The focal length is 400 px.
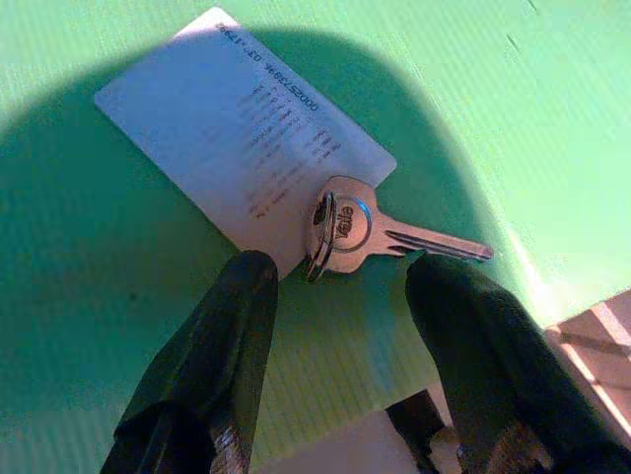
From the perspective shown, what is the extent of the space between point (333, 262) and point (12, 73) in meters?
0.119

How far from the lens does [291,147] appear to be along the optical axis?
11.7 cm

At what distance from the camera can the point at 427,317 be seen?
88 millimetres

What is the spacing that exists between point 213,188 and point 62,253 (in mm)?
42

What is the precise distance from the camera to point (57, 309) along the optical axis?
0.327ft

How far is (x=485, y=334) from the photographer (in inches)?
2.67

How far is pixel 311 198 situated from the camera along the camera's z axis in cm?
11.4

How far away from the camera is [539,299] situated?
110 mm

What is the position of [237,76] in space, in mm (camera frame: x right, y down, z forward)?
(-26, -51, 124)

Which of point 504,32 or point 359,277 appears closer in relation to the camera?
point 359,277

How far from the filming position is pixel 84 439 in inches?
3.84

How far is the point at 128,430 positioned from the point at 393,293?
0.068 meters

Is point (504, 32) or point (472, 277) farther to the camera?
point (504, 32)

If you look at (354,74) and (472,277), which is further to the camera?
(354,74)

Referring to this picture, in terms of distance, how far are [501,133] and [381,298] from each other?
0.215ft

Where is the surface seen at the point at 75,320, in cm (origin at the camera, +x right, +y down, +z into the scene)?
(-6.0, 2.0, 9.8)

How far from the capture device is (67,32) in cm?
12.9

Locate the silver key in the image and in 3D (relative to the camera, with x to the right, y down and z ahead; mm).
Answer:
[370,232], at (13, -2, 100)
